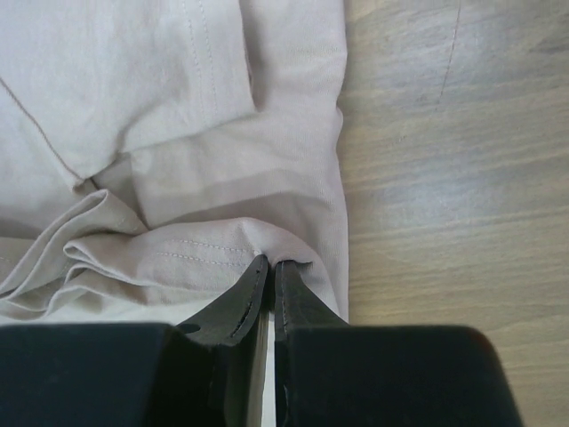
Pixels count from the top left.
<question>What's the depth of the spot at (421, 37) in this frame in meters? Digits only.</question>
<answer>0.145</answer>
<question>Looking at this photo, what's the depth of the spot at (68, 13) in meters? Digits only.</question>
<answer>0.150</answer>
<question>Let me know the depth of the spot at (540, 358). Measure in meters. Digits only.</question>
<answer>0.199</answer>
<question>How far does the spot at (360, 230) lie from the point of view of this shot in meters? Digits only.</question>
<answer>0.181</answer>
